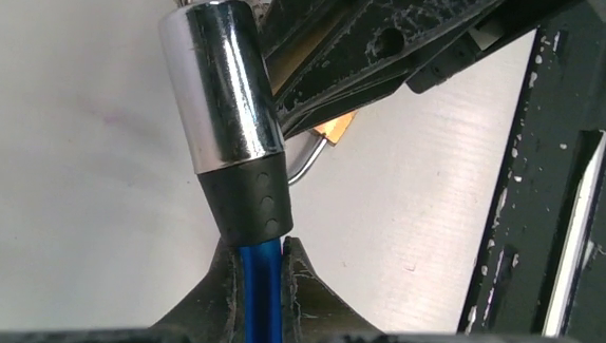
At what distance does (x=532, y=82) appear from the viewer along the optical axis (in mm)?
319

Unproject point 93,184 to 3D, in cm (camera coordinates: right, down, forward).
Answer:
(-13.6, 0.8, 28.5)

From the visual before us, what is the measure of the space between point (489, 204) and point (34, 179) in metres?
0.298

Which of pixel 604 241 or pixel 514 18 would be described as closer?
pixel 514 18

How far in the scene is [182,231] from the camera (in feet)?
0.940

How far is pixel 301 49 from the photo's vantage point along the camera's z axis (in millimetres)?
134

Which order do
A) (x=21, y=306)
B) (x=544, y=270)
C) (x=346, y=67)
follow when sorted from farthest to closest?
(x=544, y=270) > (x=21, y=306) > (x=346, y=67)

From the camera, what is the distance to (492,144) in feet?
1.024

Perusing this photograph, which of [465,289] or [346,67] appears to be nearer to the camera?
[346,67]

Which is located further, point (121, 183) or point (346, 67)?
point (121, 183)

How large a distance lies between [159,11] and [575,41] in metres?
0.283

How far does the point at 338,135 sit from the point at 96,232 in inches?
6.58

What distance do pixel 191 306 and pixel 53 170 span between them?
0.802ft

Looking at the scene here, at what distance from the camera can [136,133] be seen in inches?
11.49

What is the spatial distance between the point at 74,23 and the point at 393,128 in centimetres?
22.4

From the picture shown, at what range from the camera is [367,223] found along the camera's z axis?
298 millimetres

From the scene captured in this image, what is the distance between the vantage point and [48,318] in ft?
0.892

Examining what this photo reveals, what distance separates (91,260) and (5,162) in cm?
8.6

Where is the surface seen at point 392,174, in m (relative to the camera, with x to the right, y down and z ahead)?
(0.058, 0.002, 0.303)

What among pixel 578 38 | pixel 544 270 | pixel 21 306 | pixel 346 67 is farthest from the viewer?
pixel 578 38

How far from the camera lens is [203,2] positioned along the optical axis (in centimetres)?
10.7

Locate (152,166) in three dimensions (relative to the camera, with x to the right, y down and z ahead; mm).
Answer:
(-98, -3, 290)

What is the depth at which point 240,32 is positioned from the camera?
109 millimetres
